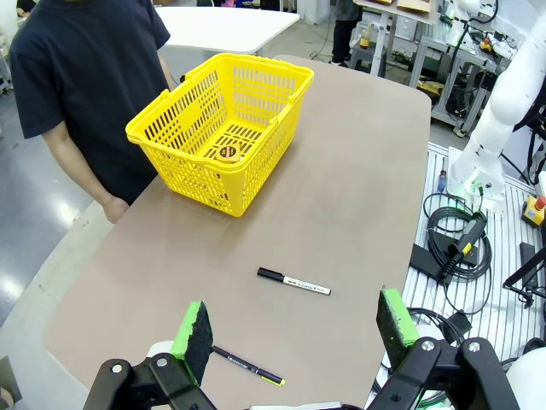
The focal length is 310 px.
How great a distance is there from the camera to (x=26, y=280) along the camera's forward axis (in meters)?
1.427

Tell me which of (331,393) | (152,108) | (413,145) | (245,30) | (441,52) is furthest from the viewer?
(441,52)

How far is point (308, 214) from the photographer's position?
25.24 inches

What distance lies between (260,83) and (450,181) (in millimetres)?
651

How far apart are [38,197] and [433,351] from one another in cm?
248.1

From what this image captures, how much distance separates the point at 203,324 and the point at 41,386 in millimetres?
1720

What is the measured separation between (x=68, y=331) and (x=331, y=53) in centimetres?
340.4

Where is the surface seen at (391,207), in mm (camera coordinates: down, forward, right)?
(-2, 652, 265)

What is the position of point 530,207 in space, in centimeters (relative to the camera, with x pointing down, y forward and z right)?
(-0.3, 76.6, 85.5)

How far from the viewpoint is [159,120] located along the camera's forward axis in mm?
589

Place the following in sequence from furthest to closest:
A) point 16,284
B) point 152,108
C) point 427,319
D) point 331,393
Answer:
point 16,284
point 427,319
point 152,108
point 331,393

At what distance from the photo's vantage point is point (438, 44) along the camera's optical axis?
1.689 meters

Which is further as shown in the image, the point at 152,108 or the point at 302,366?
the point at 152,108

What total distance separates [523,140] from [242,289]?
2.774m

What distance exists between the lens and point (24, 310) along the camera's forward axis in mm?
1313

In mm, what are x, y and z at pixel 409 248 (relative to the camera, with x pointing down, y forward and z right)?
(83, 592, 286)

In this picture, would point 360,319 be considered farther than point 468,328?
No

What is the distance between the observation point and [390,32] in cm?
239.6

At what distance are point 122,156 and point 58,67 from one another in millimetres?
303

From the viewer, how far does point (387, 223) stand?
62.9 cm

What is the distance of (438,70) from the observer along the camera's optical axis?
243.5 cm

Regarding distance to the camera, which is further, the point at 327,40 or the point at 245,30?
the point at 327,40

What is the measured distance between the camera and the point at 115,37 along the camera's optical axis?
57.5cm
